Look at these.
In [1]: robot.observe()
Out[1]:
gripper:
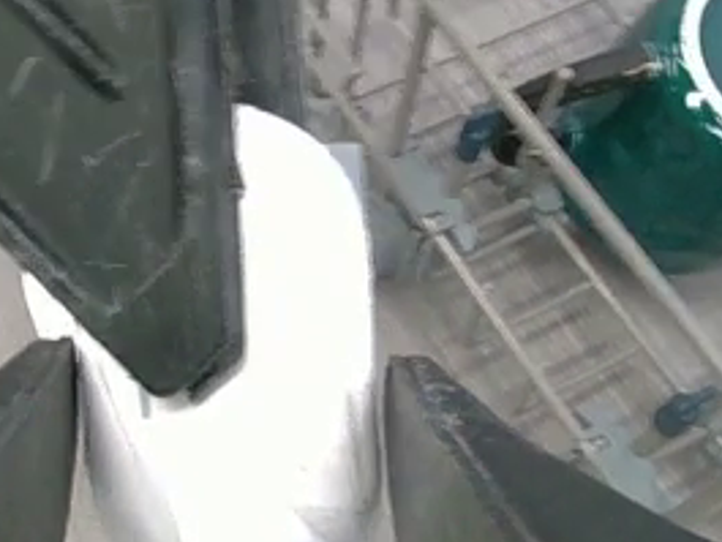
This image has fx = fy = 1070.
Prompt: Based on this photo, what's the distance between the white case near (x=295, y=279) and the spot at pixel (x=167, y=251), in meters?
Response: 0.017 m

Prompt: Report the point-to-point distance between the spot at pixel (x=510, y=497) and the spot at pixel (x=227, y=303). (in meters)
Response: 0.046 m

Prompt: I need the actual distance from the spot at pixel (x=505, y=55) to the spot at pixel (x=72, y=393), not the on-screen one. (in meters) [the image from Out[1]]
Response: 0.380 m

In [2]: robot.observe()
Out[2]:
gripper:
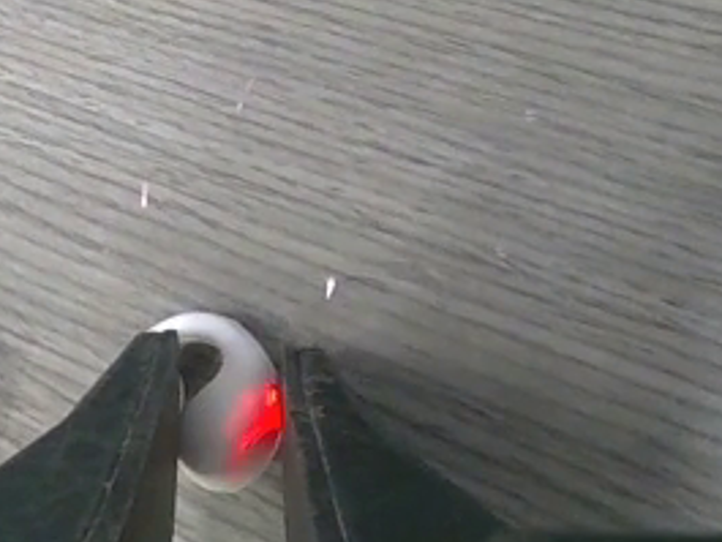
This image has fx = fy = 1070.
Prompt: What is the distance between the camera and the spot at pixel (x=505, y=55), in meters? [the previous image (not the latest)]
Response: 0.484 m

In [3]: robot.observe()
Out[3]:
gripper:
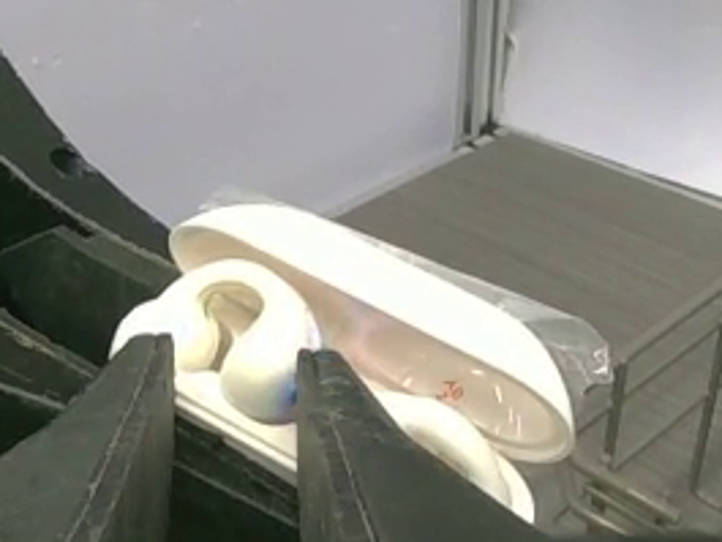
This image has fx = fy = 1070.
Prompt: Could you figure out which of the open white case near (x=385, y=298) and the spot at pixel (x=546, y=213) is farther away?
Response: The spot at pixel (x=546, y=213)

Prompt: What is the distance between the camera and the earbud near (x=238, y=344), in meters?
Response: 0.151 m

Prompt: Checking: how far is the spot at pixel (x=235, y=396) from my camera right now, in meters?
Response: 0.147 m

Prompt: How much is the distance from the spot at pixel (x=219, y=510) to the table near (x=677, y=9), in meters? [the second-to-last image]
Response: 0.093 m

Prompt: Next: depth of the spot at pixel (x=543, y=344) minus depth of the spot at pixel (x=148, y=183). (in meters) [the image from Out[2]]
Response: -0.023 m

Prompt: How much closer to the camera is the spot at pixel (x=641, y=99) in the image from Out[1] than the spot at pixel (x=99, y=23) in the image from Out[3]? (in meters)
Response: 0.358 m

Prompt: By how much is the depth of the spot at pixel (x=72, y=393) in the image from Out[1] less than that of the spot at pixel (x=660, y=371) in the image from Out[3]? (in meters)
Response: 0.521 m

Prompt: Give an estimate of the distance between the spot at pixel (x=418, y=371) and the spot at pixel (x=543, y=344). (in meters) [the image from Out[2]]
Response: 0.017 m

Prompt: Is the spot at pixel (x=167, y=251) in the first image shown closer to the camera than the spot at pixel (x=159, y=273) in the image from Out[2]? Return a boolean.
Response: True

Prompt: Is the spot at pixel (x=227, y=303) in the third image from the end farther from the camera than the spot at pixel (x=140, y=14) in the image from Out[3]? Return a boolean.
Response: False

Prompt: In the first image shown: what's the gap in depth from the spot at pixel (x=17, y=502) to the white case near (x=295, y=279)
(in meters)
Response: 0.025 m

